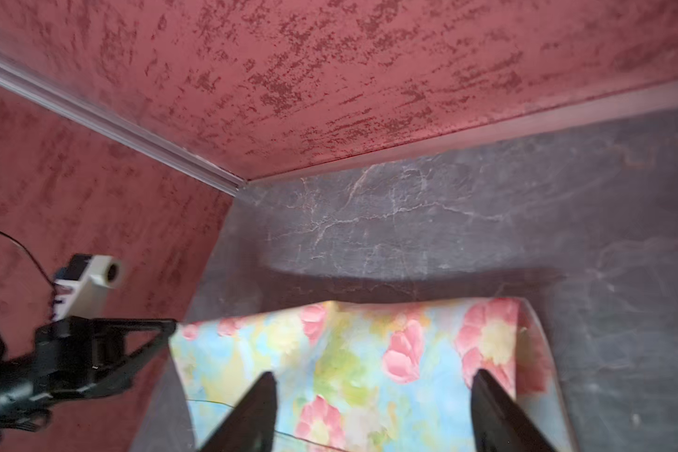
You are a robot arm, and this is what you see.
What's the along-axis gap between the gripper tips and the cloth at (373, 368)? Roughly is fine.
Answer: Looks like 8 cm.
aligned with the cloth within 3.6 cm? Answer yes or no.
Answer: no
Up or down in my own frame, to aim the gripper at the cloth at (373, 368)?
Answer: Move down.
